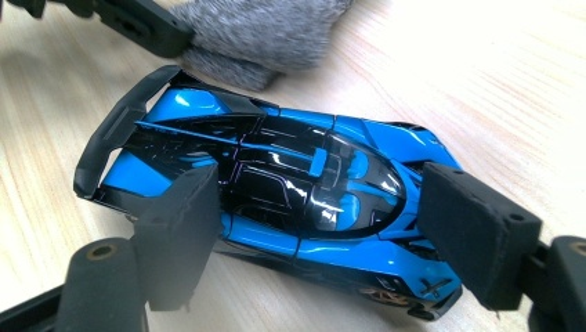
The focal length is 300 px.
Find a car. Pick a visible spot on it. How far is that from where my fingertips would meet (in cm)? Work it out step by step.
Where the fingertips would meet: pixel (316, 183), depth: about 11.2 cm
Car: pixel (319, 170), depth: about 10.1 cm
Forward = object depth - fingertip depth = 10.1 - 11.2 = -1.1 cm
Right of the fingertips: about 0.0 cm
Down from the fingertips: about -0.5 cm
Total distance = sqrt(forward^2 + right^2 + down^2) = sqrt((-1.1)^2 + 0.0^2 + (-0.5)^2) = 1.2 cm
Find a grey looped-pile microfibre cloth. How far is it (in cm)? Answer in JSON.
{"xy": [261, 38], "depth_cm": 14.9}
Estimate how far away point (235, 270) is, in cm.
11.9
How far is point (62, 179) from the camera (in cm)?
14.8
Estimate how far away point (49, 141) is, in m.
0.162
